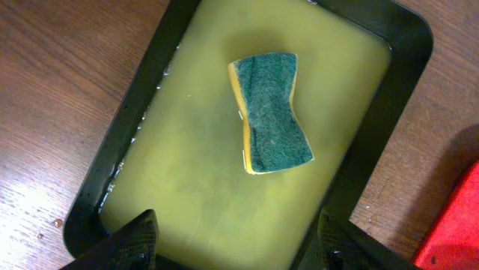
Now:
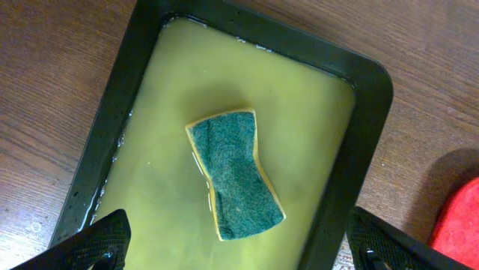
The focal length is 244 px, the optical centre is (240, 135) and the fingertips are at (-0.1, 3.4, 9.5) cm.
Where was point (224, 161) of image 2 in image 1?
[264, 95]
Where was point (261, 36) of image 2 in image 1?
out of view
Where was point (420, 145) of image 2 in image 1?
[446, 113]
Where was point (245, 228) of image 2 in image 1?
[276, 161]
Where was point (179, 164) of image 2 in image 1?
[216, 101]
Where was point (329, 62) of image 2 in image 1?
[372, 19]
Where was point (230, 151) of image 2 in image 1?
[271, 87]
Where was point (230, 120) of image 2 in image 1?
[275, 58]
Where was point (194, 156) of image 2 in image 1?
[234, 91]
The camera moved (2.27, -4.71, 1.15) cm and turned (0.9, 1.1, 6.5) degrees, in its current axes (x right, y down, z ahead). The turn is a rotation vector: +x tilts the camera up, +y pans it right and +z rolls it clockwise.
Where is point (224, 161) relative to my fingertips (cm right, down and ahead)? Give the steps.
Match in image 1: (264, 95)
Lens distortion: small
Corrected for the turn = (264, 95) rotated by (-0.9, -1.1, -6.5) degrees = (255, 97)
Parallax in y = 97 - 161 = -64 px
Pixels from centre = 97 - 135 = -38 px
Depth = (focal length · move down - pixels from centre · move ahead) / parallax = (244 · (-4.71) - (-38) · 1.15) / (-64) = (-1149.24 - (-43.7)) / (-64) = -1105.54 / (-64) = 17.3 cm
Right of the camera = (x - centre x) · depth / focal length = (224 - 240) · 17.3 / 244 = -1.1 cm
Down from the camera = (y - centre y) · depth / focal length = (161 - 135) · 17.3 / 244 = 1.8 cm
From the fingertips = (right, down, depth) - fingertips = (-1.1, 1.8, 17.3) - (-0.1, 3.4, 9.5) = (-1.0, -1.6, 7.8) cm
Between the fingers? no
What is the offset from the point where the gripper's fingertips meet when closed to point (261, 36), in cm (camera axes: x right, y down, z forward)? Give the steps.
Match in image 1: out of view, so can't triangulate
Estimated depth ≈ 19.4 cm
Right of the camera = (x - centre x) · depth / focal length = (261 - 240) · 19.4 / 244 = 1.7 cm
Down from the camera = (y - centre y) · depth / focal length = (36 - 135) · 19.4 / 244 = -7.9 cm
From the fingertips = (right, down, depth) - fingertips = (1.7, -7.9, 19.4) - (-0.1, 3.4, 9.5) = (1.8, -11.3, 9.9) cm
Between the fingers? no
